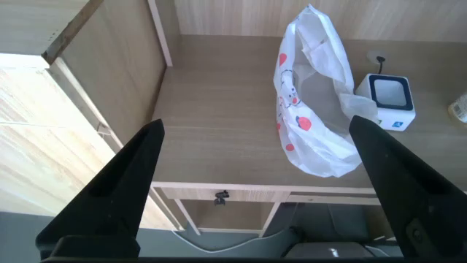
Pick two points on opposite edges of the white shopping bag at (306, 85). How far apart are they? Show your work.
Actual size ~ 27.2 cm
Edges: (282, 39), (352, 169)
Apparent size = sqrt((352 - 282)**2 + (169 - 39)**2) = 148 px
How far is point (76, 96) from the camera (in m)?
0.345
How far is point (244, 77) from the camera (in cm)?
63.1
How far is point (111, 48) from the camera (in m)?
0.400
